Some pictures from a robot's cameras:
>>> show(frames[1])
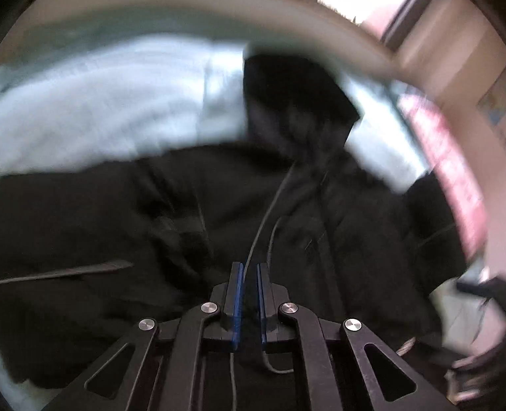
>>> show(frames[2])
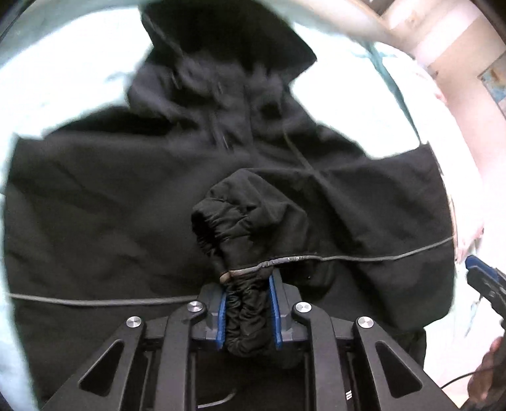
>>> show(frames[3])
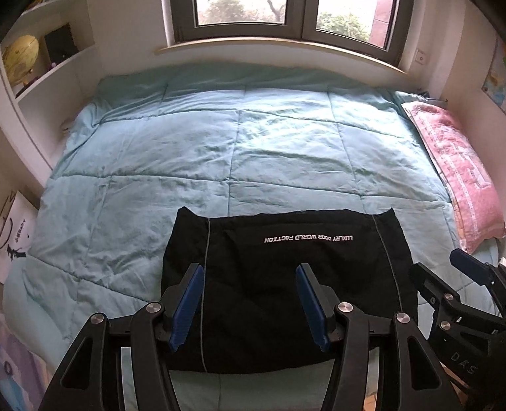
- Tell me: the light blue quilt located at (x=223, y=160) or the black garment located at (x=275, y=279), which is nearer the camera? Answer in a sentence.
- That would be the black garment.
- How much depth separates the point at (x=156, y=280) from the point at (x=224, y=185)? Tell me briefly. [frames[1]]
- Roughly 0.082 m farther from the camera.
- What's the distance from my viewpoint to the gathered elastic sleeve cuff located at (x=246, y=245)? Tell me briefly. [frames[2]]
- Somewhere near 0.104 m.
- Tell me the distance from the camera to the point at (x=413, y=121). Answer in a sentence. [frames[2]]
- It's 0.508 m away.
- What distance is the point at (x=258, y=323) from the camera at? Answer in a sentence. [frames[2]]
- The depth is 0.088 m.
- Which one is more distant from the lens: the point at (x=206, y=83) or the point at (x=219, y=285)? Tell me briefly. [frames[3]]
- The point at (x=206, y=83).
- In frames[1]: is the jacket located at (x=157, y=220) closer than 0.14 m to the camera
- no
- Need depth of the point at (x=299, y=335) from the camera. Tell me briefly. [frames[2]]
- About 0.066 m.
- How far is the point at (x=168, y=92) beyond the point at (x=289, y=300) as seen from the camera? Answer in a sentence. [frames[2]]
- It's 0.089 m farther away.
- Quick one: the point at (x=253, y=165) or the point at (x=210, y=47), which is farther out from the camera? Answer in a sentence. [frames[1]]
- That would be the point at (x=210, y=47).
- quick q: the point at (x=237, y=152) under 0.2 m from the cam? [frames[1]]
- no
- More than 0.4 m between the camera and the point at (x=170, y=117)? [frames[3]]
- yes
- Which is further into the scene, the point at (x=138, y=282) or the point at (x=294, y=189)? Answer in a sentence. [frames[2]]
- The point at (x=294, y=189) is the more distant one.
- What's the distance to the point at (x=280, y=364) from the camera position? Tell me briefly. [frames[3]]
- 0.258 m from the camera.
